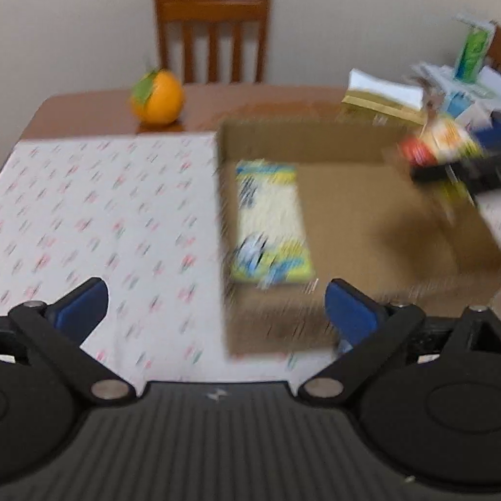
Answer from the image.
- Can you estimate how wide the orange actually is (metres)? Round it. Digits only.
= 0.08
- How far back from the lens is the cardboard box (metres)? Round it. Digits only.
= 0.35
